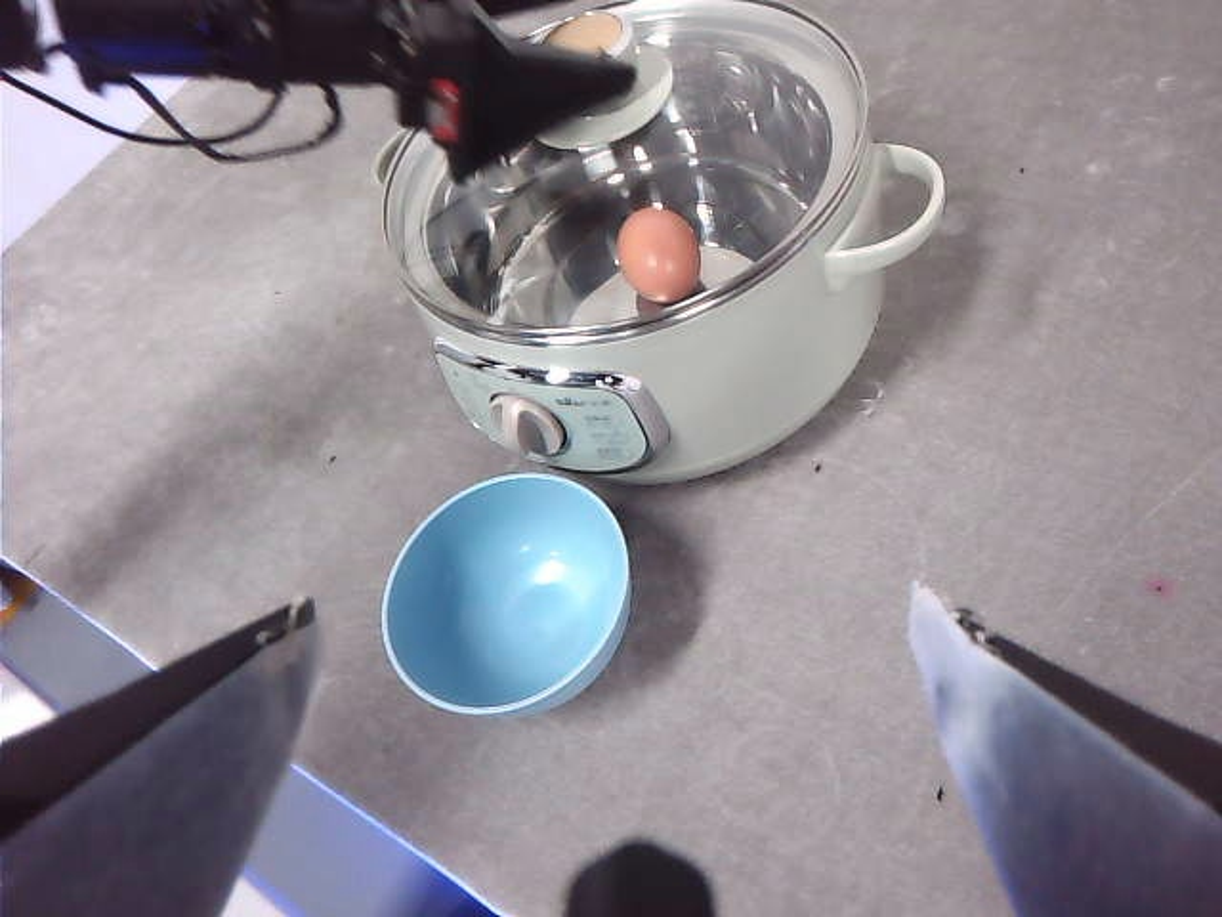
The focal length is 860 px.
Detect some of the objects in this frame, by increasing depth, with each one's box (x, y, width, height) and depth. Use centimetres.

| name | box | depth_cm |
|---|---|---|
| brown egg | [617, 208, 84, 96] | 44.3 |
| blue bowl | [382, 474, 248, 242] | 44.3 |
| white electric cooking pot | [376, 0, 569, 483] | 45.9 |
| clear glass lid | [386, 0, 479, 340] | 46.1 |

